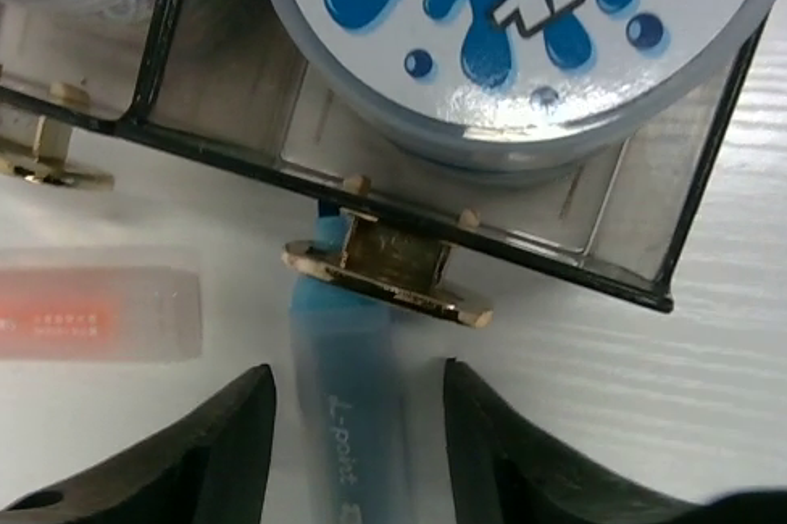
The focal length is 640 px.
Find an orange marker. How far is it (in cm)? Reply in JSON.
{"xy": [78, 315], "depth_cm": 15.0}
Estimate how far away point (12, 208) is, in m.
0.163
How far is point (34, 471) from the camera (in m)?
0.173
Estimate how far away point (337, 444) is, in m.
0.143
